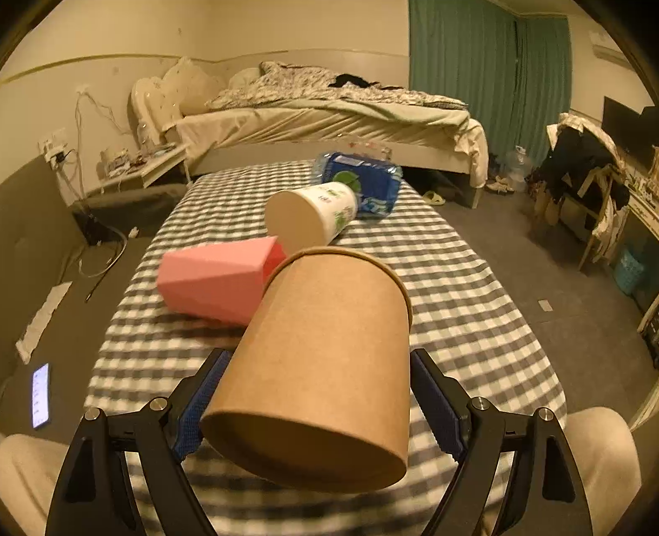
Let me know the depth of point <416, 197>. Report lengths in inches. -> 14.8 in
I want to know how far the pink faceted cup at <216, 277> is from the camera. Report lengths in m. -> 0.154 m
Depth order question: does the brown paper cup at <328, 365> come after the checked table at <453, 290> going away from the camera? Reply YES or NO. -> NO
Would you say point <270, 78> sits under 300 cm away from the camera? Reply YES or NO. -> YES
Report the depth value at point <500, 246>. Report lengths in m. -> 1.223 m
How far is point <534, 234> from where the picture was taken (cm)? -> 138.3 cm
